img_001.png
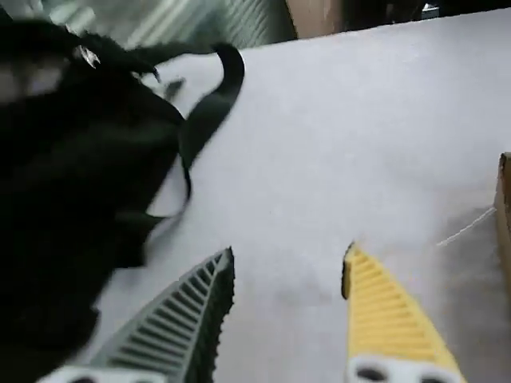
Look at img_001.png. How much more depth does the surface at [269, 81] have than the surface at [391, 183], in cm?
10.9cm.
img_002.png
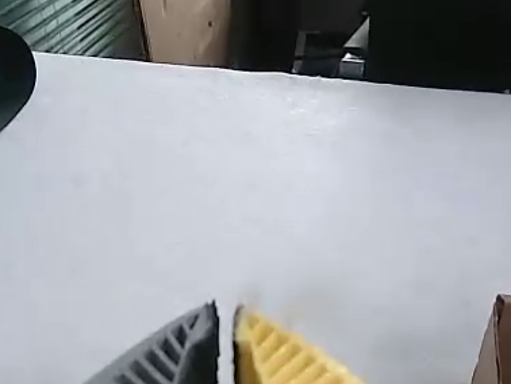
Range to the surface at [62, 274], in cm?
28.0cm.
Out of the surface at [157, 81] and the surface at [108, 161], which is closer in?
The surface at [108, 161].
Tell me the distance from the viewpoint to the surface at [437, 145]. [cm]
35.5cm.
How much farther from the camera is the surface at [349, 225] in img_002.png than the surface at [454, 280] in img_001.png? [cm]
6.1cm.
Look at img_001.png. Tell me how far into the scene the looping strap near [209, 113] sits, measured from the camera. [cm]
39.6cm.
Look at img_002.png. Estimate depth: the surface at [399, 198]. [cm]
31.9cm.
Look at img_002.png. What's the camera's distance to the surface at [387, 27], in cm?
51.8cm.
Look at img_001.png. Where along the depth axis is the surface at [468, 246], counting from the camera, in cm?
25.2cm.
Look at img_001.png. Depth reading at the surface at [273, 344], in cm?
25.4cm.
